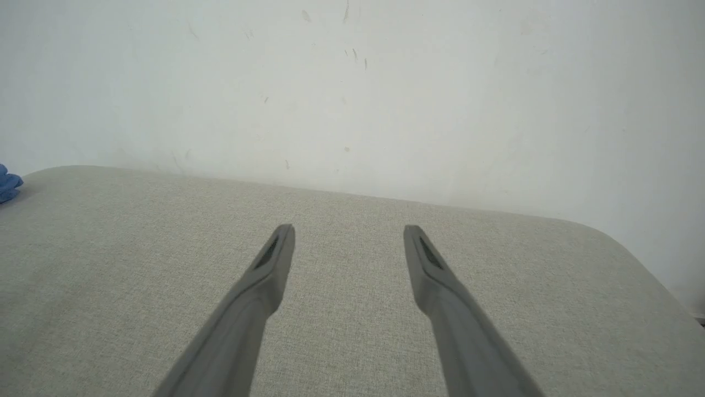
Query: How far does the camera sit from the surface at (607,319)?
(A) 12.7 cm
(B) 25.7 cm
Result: (B)
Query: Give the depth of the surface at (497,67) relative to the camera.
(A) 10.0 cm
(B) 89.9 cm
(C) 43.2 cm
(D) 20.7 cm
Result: (C)
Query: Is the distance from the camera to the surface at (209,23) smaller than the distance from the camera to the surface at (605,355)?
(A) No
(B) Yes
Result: (A)
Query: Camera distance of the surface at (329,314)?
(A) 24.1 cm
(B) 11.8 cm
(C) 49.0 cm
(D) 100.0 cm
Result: (A)
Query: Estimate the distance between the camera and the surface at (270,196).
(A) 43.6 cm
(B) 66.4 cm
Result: (A)
